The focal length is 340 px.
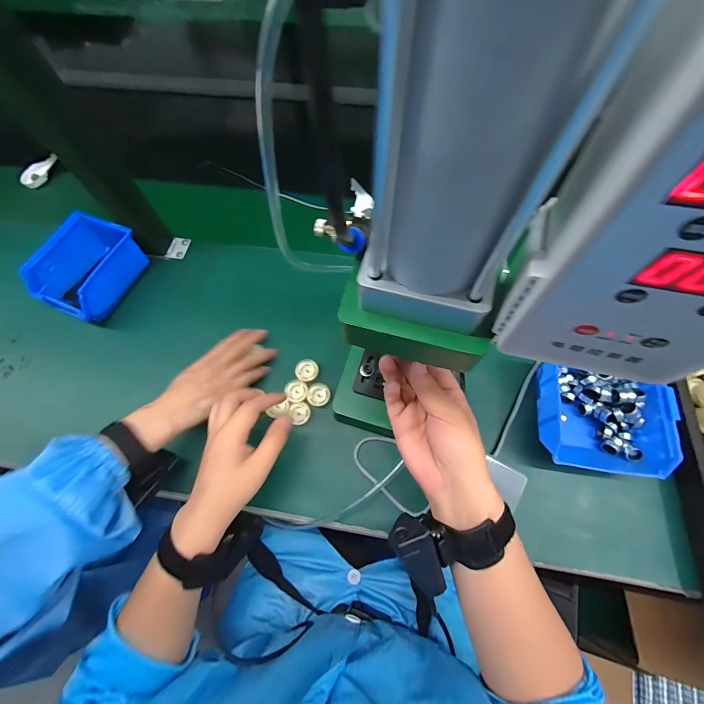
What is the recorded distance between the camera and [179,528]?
32.6 centimetres

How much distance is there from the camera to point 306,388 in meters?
0.461

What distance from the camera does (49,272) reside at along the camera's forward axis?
0.494m

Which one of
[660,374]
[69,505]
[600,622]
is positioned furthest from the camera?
[600,622]

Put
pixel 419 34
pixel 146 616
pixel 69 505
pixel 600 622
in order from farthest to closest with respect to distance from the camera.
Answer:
pixel 600 622 → pixel 146 616 → pixel 69 505 → pixel 419 34

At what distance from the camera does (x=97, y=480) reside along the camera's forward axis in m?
0.322

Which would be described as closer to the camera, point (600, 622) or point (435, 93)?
point (435, 93)

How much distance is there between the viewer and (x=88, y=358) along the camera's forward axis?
51.9cm

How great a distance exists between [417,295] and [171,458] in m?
0.355

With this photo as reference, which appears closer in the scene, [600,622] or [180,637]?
[180,637]

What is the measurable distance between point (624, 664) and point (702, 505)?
0.267 metres

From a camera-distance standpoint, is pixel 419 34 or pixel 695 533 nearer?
pixel 419 34

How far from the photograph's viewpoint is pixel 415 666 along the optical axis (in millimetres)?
337

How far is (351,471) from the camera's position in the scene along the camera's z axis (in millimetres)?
445

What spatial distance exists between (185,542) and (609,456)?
0.480 metres

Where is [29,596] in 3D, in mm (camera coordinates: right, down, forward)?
(-262, 199, 276)

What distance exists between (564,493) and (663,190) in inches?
16.51

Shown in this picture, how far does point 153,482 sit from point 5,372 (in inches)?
12.61

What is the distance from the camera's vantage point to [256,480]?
345 millimetres

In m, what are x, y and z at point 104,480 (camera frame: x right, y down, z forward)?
(-0.239, 0.124, 0.327)

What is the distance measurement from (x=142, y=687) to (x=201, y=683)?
0.164 feet

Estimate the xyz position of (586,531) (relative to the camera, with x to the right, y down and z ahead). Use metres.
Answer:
(0.275, 0.211, 0.398)

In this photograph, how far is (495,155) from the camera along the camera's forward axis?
0.112m
